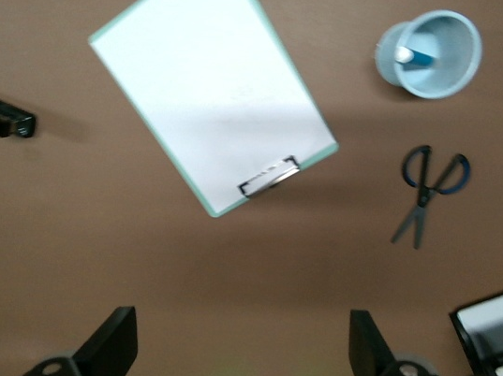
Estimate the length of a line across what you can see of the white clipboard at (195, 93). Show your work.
Real size ≈ 22.2 cm
Edge pixels: (145, 122), (282, 46)
Apparent size = √((282 − 145)² + (122 − 46)²) = 157 px
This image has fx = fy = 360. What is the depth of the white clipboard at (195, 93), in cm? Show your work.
Distance = focal length × real size / apparent size = 360 × 22.2 / 157 = 50.9 cm
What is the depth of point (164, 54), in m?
0.49
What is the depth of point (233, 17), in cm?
47.6
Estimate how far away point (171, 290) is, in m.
0.62
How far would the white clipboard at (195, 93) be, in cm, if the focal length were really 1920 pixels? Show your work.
Distance = focal length × real size / apparent size = 1920 × 22.2 / 157 = 271.5 cm
